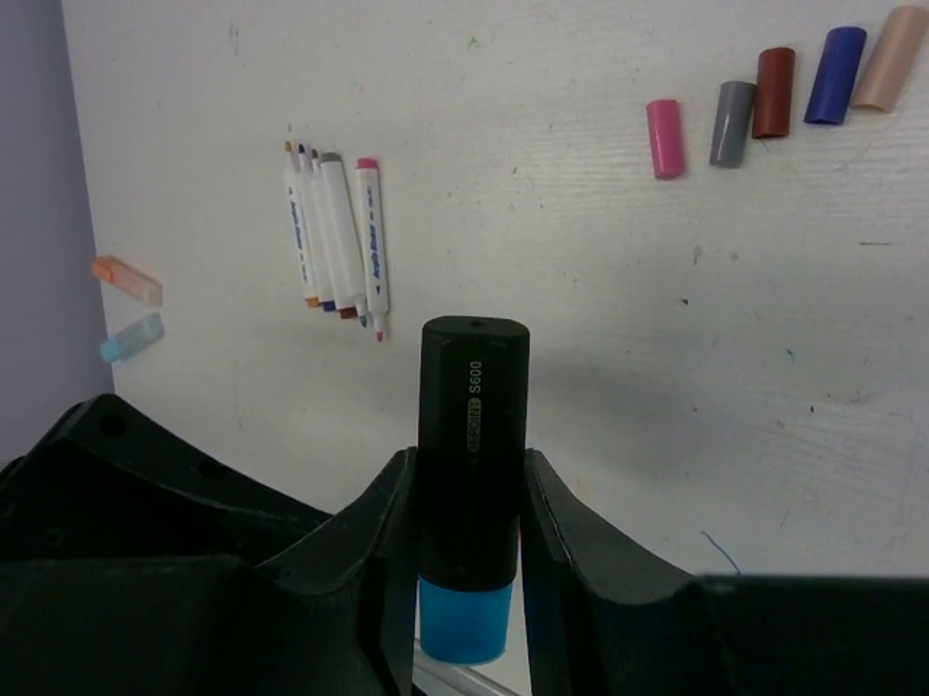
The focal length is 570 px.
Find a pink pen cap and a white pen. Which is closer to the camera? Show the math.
Pink pen cap: pixel (665, 131), depth: about 23.5 cm
White pen: pixel (366, 173), depth: about 33.9 cm
Compare the depths: 23.5 < 33.9
Closer to the camera: pink pen cap
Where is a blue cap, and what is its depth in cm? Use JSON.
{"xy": [462, 624], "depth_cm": 14.7}
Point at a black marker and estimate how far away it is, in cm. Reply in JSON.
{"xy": [475, 358], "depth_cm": 12.5}
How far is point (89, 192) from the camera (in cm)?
60.3
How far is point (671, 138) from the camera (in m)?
0.235
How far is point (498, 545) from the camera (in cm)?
14.2
